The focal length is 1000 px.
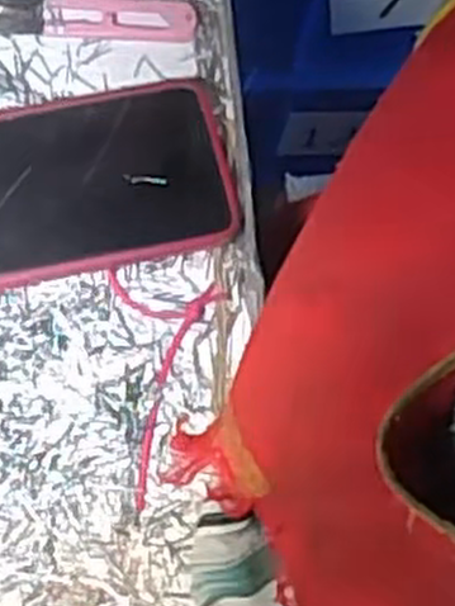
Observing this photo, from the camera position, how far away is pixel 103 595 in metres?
0.38

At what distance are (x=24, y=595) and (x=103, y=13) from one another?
261 mm

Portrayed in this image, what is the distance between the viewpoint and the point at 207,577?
32.4 centimetres

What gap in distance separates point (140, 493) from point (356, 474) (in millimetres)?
129

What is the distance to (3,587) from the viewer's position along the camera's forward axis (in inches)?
14.87

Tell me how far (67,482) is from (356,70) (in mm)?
687

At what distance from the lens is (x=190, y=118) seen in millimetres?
431

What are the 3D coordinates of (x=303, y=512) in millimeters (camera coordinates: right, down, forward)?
(23, 64, 310)

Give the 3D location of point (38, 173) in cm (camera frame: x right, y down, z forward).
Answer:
(-7.9, -5.4, 41.5)

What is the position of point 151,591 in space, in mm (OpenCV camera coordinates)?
(-29, 111, 385)

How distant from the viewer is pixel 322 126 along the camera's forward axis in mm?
1090

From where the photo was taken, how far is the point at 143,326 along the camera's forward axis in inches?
16.53

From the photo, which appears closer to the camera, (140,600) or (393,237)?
(393,237)

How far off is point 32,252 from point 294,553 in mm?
169

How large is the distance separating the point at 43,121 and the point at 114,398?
0.12 meters

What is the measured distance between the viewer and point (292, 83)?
0.99 metres

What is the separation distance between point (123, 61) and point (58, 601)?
0.786 feet

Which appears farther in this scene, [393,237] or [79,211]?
[79,211]

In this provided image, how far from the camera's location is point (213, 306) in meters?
0.42

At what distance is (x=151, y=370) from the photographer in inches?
16.28
